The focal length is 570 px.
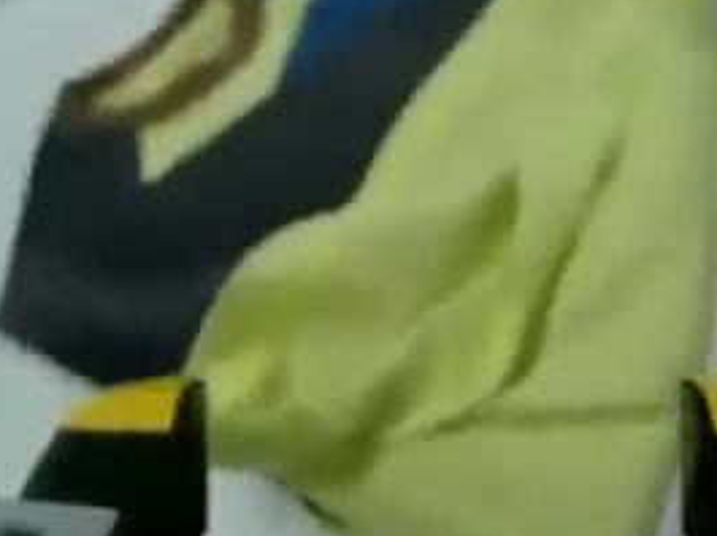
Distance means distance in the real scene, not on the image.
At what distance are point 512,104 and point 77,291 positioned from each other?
18.8 centimetres

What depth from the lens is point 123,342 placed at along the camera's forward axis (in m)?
0.184

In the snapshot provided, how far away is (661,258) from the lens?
18.7 centimetres

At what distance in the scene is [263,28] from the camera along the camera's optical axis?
277 millimetres

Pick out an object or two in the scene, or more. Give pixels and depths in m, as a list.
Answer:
- sweater (363, 185): 0.211 m
- brown collar (201, 39): 0.277 m

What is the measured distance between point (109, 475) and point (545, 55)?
23.9 cm

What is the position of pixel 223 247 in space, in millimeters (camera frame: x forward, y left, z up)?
(205, 49, 6)

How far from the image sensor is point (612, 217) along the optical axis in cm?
19.5

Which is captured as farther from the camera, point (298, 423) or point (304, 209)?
point (304, 209)

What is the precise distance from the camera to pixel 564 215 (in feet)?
0.630

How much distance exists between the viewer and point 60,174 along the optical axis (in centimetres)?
23.0

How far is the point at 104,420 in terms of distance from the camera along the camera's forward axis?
0.093 m

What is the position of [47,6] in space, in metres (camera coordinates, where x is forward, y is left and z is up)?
(0.327, 0.223, 0.164)

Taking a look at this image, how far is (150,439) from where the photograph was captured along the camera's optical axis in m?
0.089

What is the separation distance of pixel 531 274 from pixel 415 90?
0.102 metres

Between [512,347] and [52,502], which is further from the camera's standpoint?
[512,347]

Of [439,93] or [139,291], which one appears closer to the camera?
[139,291]

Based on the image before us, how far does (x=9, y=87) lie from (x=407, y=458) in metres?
0.296
